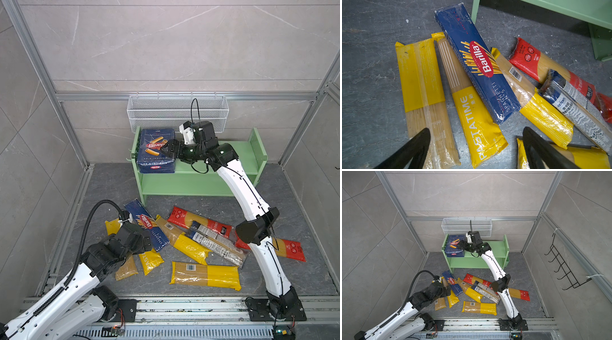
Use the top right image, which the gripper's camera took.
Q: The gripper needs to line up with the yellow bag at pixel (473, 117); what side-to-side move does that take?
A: left: 0.2 inches
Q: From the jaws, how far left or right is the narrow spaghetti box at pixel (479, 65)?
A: right: 0.3 inches
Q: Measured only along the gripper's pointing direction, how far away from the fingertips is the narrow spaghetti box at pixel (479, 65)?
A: approximately 5.3 inches
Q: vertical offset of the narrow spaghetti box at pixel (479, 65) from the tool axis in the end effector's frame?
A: up: 0.9 inches
